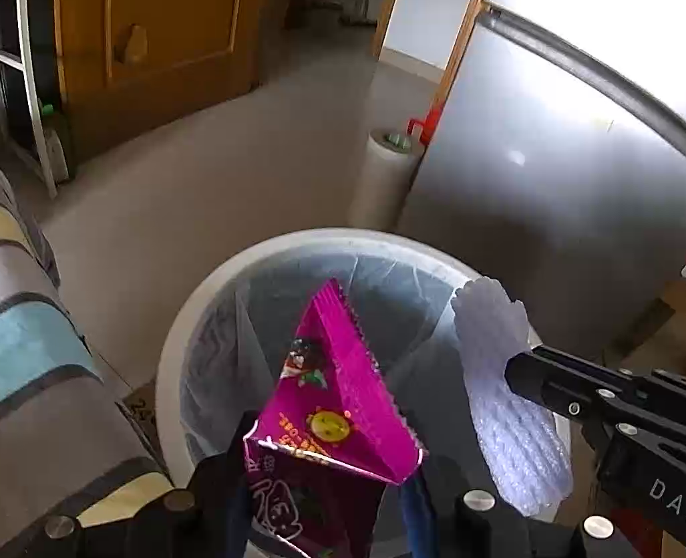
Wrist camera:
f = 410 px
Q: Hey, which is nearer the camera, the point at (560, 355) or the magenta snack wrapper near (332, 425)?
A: It's the magenta snack wrapper near (332, 425).
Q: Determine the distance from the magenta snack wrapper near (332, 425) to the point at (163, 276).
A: It's about 83.2 centimeters.
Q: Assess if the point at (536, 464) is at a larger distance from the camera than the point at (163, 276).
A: No
